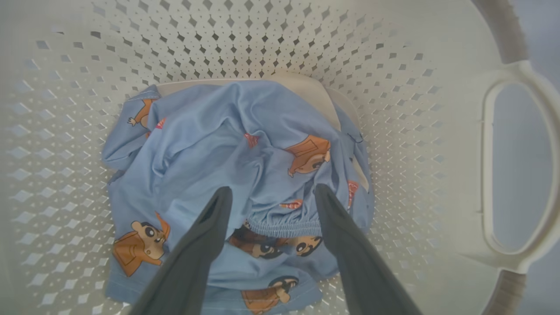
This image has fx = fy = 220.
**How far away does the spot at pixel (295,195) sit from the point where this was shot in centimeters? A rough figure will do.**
About 14 cm

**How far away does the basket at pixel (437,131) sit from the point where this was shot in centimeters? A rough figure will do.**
About 14 cm

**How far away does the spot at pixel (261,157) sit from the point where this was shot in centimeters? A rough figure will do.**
About 14 cm

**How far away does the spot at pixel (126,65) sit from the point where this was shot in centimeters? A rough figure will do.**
About 15 cm

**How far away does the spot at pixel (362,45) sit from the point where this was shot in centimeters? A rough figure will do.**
About 15 cm

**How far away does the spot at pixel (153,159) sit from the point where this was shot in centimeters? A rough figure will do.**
About 15 cm

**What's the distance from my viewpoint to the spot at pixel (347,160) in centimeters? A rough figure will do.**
About 15 cm

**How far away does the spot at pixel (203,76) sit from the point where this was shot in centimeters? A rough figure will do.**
About 19 cm

